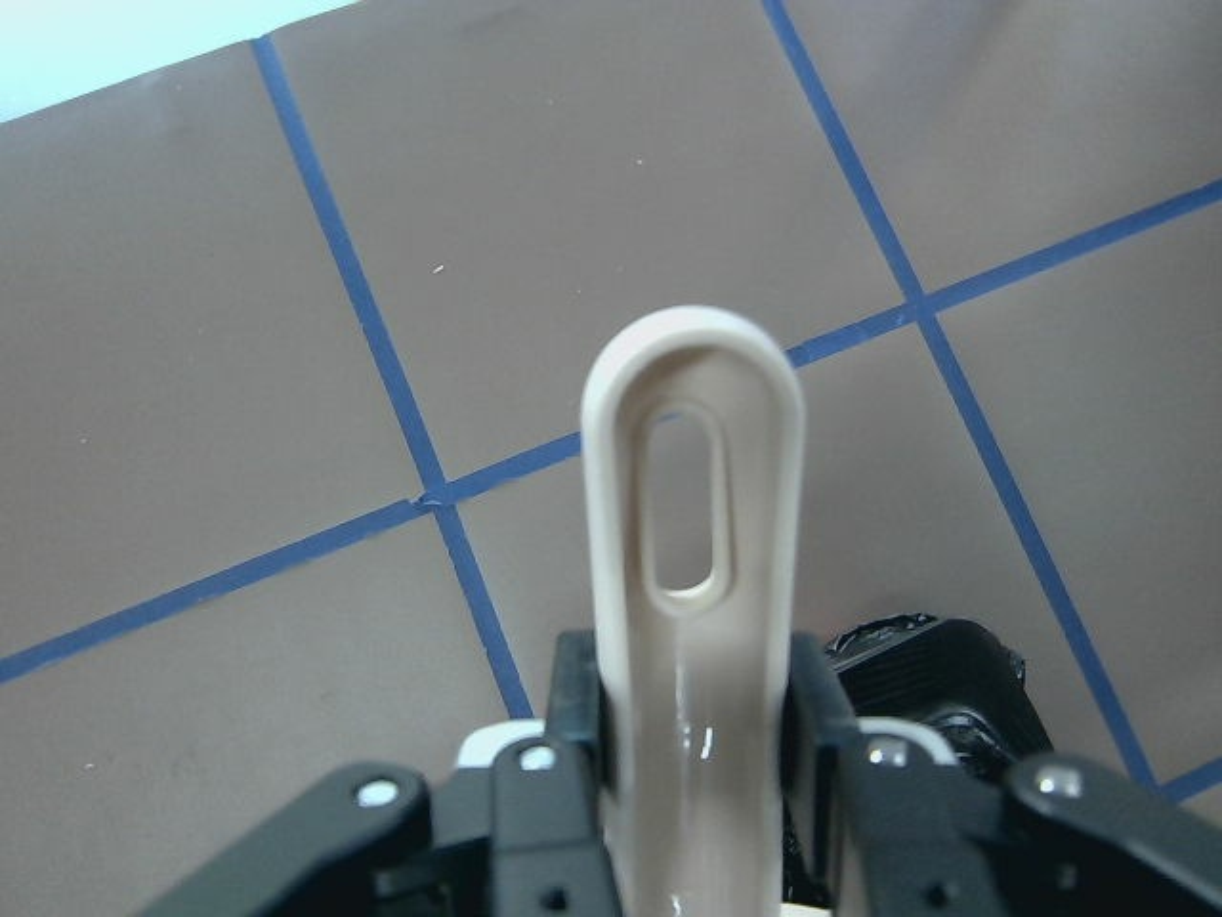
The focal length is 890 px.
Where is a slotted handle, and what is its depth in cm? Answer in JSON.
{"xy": [694, 660], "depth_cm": 14.6}
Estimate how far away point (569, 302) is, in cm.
40.8
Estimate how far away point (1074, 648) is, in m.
0.39
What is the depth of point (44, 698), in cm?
37.1
